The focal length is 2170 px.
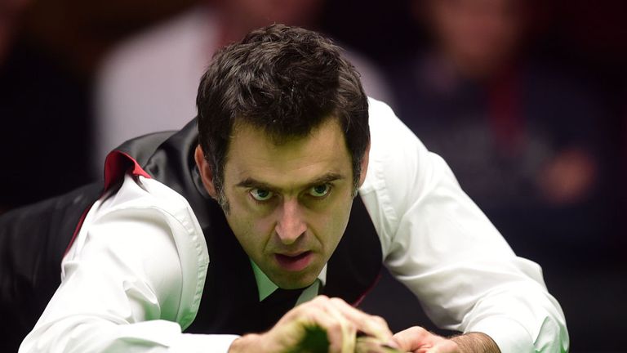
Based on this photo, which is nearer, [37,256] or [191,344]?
[191,344]

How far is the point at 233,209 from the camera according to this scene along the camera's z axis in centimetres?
452

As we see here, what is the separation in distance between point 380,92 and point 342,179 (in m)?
3.89

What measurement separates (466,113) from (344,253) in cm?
328

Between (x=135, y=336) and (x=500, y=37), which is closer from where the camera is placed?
(x=135, y=336)

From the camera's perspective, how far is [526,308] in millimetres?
4852

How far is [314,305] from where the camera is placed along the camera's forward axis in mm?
3439

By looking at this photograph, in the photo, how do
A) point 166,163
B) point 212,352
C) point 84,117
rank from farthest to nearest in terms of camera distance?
1. point 84,117
2. point 166,163
3. point 212,352

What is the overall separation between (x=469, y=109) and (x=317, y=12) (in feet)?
2.32

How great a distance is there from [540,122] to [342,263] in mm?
3320

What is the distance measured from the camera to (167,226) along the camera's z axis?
452 centimetres

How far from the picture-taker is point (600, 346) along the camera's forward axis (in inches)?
304

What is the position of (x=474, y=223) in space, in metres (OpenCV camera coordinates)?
(0.39, 0.11, 5.23)

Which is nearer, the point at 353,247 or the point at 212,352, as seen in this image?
the point at 212,352

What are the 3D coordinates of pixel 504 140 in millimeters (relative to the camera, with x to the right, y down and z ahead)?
(736, -137, 8328)

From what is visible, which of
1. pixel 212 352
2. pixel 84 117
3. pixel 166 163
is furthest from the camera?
pixel 84 117

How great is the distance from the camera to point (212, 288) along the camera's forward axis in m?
4.73

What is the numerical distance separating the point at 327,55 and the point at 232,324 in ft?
2.29

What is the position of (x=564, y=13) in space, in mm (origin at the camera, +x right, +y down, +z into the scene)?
(1006, -653, 8680)

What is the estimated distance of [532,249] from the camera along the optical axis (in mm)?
8312

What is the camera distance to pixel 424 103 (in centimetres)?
841

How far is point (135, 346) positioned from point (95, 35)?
4.64m

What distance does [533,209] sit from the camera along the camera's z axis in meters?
8.27
